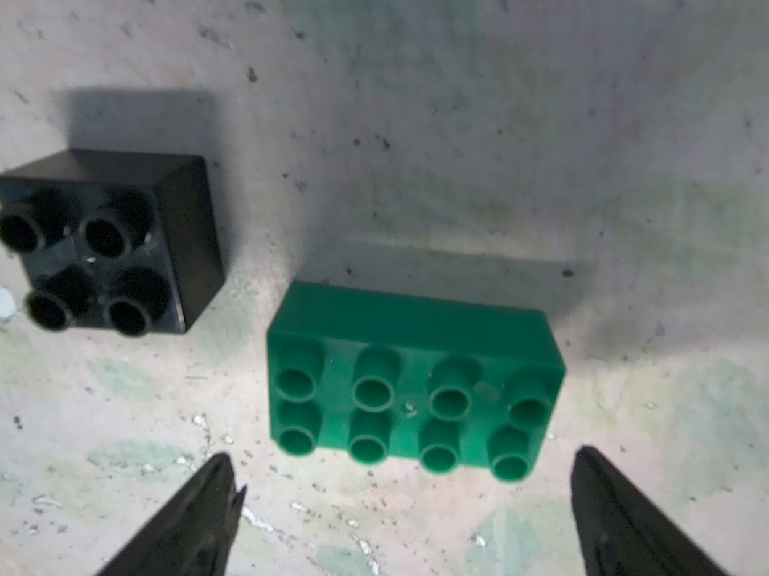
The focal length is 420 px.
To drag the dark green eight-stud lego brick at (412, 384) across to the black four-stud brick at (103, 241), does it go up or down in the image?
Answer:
Up
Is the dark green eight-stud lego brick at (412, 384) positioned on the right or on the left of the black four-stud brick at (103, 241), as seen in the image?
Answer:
Right
